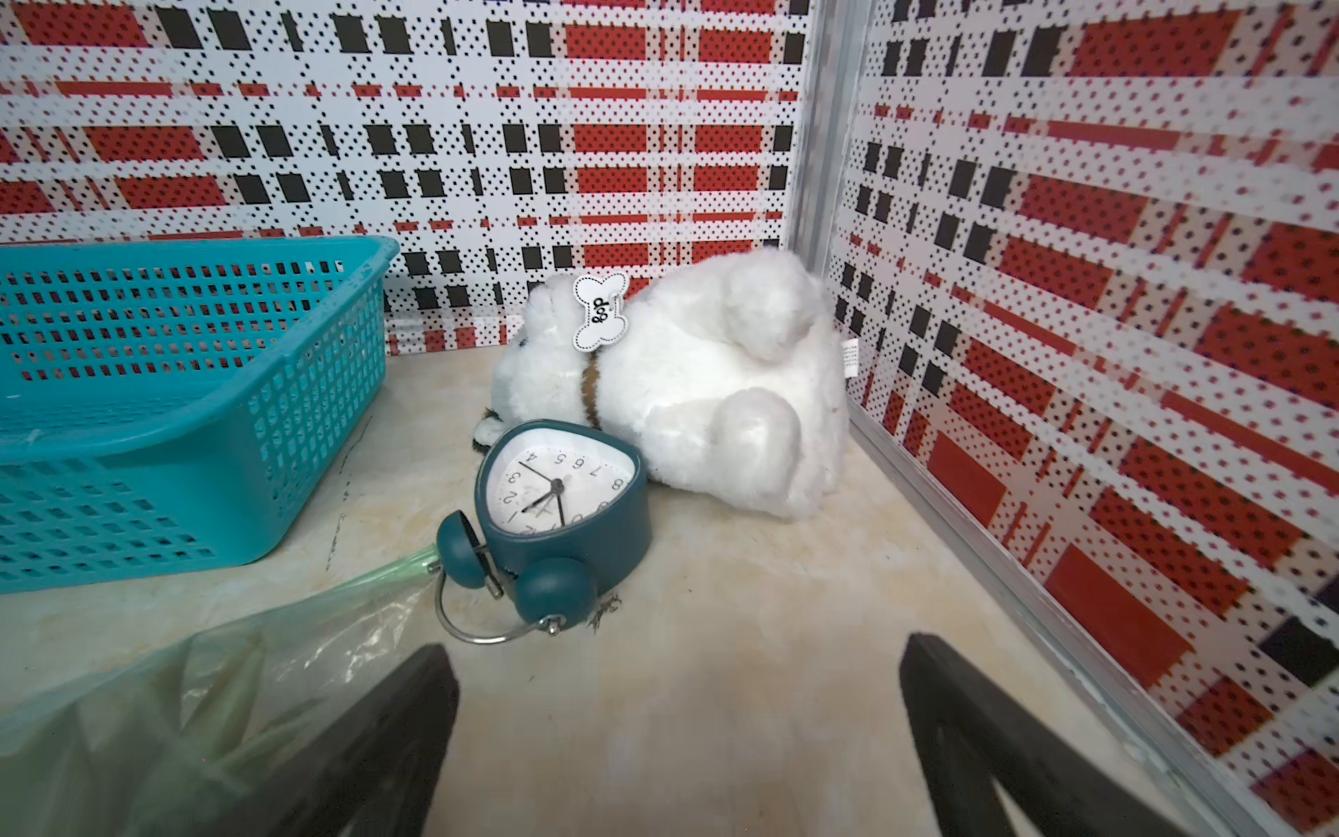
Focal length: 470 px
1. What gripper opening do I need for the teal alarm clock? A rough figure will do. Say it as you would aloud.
ten centimetres
